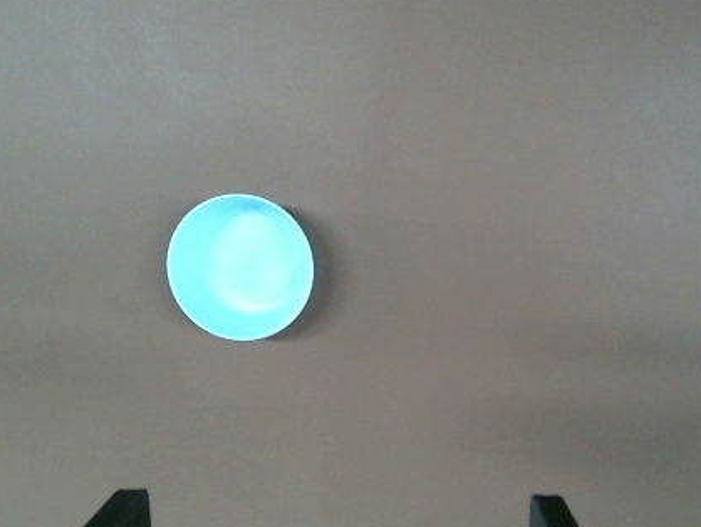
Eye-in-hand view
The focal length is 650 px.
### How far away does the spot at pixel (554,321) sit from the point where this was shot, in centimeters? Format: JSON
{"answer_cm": 54.9}

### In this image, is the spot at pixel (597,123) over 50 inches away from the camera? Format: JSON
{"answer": false}

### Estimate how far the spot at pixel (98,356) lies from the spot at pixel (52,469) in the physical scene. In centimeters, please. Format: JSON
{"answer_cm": 12.1}

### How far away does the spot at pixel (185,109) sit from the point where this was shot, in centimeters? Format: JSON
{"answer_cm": 56.2}

